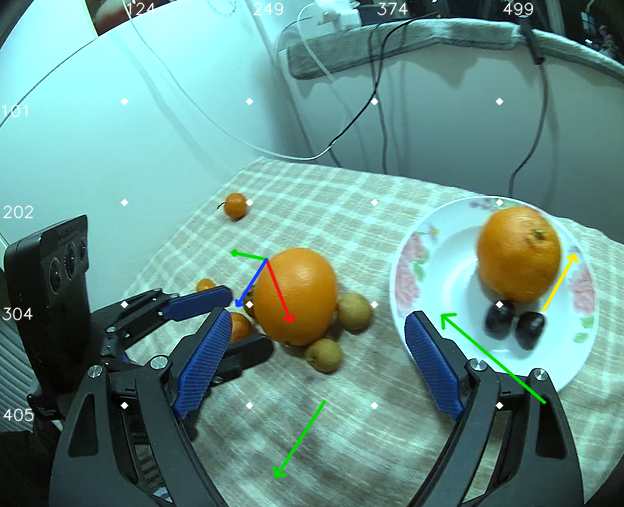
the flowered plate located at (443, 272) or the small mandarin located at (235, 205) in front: The flowered plate
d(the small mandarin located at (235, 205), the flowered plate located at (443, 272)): 27.8 cm
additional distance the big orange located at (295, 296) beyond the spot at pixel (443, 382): 9.5 cm
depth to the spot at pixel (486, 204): 18.5 cm
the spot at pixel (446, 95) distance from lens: 28.5 cm
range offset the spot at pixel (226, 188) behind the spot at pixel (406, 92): 10.4 cm
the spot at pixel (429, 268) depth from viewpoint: 18.2 cm
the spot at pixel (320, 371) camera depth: 17.6 cm
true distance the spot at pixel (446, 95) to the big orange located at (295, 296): 37.0 cm
